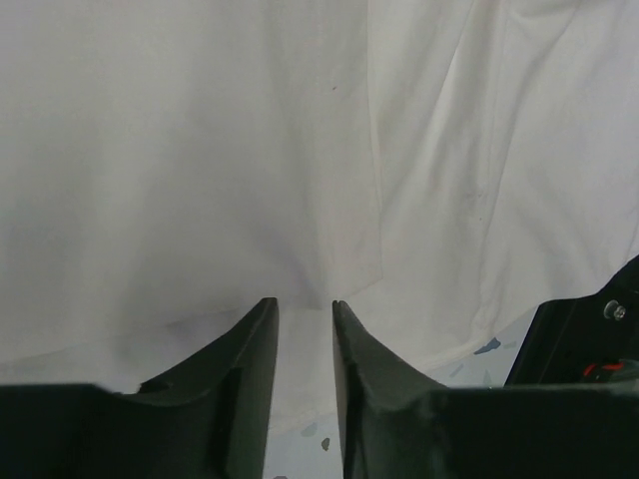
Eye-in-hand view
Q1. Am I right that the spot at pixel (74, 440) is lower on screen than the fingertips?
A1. Yes.

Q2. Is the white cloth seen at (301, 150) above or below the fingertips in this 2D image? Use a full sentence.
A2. In the 2D image, the white cloth seen at (301, 150) is above the fingertips.

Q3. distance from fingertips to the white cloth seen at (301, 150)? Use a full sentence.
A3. Measured from the fingertips, the white cloth seen at (301, 150) is 63 mm away.

